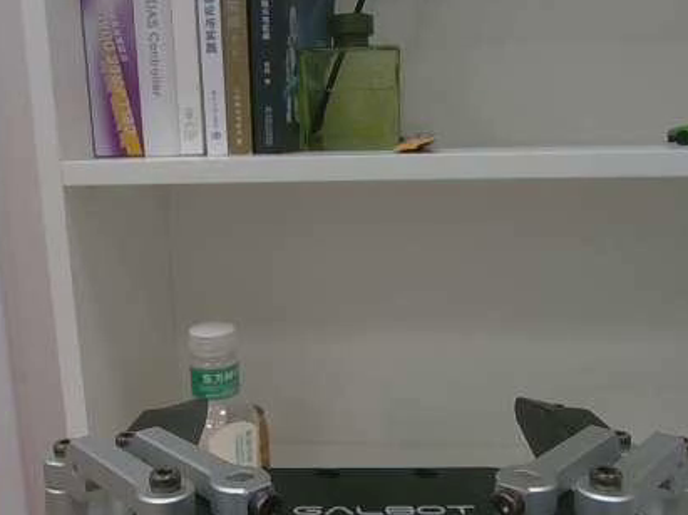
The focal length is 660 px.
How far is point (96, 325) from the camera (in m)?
0.549
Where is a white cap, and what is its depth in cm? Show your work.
Pixel: (213, 341)
Edges: (189, 340), (236, 340)
Size in the image = 236 - 189 = 47 px
True size ≈ 3.8 cm
Depth = focal length × true size / size in the image = 660 × 3.8 / 47 = 53.4 cm
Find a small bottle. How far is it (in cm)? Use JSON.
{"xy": [362, 117], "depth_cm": 57.6}
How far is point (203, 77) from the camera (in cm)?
52.0
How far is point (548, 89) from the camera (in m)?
0.677
